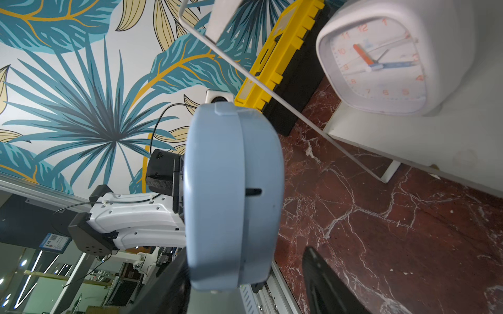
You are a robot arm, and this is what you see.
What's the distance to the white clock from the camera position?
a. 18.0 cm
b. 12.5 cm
b
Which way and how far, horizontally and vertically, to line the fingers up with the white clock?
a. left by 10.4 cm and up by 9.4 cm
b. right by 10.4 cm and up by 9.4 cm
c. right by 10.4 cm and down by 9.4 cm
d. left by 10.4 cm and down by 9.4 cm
b
